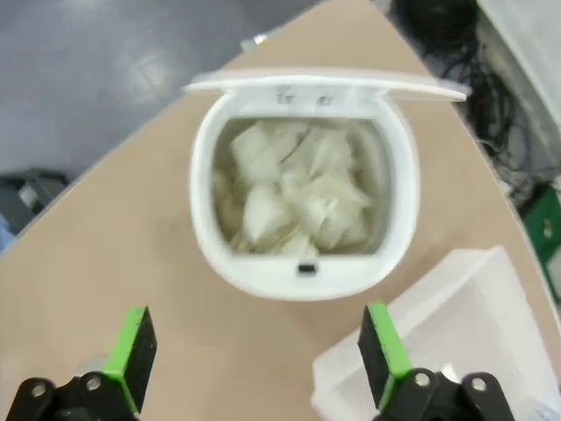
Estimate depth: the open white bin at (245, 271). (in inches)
8.3
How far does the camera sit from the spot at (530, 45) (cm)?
109.1
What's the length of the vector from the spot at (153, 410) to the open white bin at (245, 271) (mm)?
253
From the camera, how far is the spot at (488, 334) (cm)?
36.7
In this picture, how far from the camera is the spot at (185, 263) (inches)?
13.3
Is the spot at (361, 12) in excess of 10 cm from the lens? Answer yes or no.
yes
